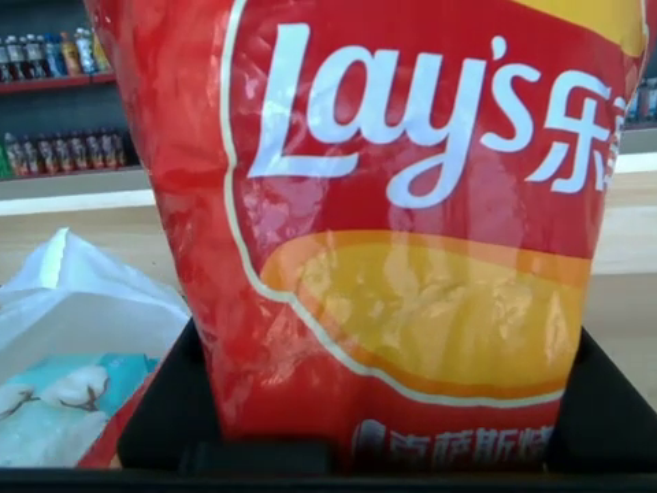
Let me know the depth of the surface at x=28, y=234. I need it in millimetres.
608mm
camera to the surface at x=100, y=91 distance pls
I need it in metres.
1.805m
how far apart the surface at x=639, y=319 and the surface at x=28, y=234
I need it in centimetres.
73.9cm
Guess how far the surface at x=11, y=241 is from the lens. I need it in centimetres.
61.5cm
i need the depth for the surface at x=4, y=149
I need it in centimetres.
180.3cm
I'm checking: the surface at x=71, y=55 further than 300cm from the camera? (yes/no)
no
